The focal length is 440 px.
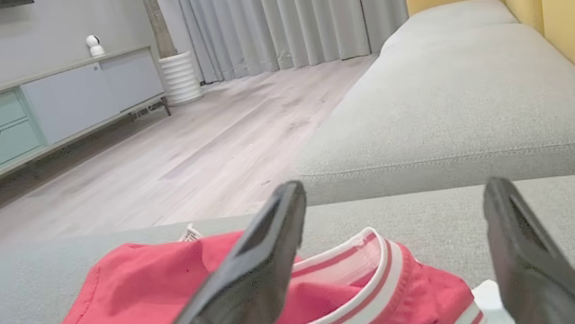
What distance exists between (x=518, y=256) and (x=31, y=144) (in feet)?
8.902

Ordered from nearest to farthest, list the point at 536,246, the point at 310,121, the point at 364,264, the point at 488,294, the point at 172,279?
the point at 536,246 < the point at 364,264 < the point at 488,294 < the point at 172,279 < the point at 310,121

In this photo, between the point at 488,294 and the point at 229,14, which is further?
the point at 229,14

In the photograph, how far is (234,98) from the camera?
342.3 centimetres

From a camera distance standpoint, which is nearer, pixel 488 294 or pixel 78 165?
pixel 488 294

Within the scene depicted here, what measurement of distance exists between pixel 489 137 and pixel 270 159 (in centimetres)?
134.4

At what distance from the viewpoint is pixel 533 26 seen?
1.466m

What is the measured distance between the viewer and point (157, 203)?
178.2 centimetres

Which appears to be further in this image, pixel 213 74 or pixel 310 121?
pixel 213 74

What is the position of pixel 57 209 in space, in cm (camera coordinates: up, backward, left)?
(-19.6, -207.9, 93.5)

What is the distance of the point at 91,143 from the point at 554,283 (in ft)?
11.065

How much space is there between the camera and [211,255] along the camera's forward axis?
350 millimetres

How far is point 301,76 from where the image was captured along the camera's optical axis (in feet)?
11.934

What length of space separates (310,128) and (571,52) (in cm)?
131.8

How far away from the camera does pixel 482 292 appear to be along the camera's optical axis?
271 mm

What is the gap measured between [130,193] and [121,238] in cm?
145.7

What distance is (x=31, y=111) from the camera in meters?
2.478

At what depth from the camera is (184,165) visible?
217.0 centimetres

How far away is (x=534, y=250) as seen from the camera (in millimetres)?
75

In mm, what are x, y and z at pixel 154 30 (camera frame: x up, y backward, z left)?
(1021, -3713, 1002)

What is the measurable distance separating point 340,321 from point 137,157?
8.111ft

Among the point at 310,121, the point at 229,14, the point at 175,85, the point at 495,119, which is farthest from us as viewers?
the point at 229,14

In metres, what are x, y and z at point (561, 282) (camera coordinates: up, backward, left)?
(-0.021, -0.067, -0.046)
